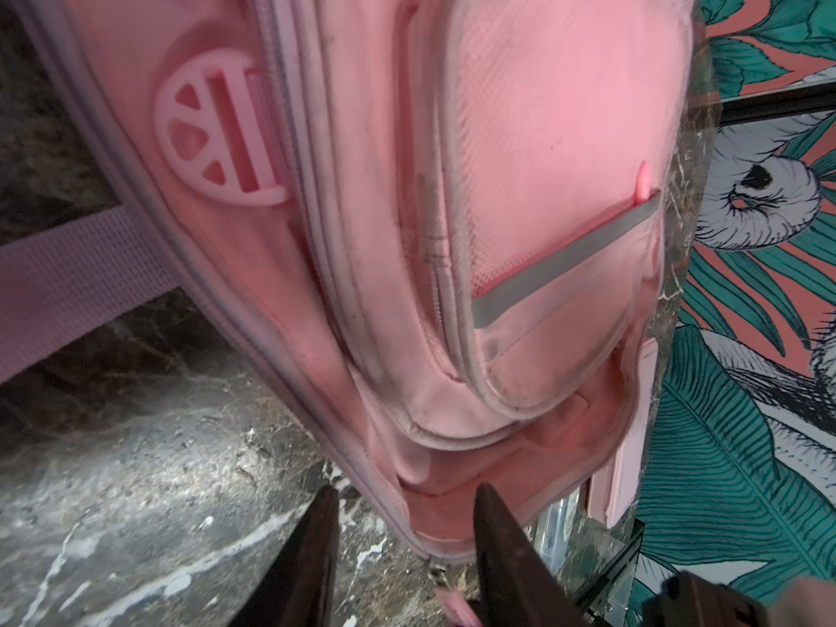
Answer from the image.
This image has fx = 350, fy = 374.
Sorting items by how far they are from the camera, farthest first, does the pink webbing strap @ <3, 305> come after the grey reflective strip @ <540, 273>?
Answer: Yes
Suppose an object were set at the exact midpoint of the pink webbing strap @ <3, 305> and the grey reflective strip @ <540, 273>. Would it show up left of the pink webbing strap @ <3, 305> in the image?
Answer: No
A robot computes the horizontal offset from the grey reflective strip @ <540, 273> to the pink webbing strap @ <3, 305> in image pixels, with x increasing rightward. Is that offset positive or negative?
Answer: Negative
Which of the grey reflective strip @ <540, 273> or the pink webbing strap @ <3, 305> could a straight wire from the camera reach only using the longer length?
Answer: The grey reflective strip
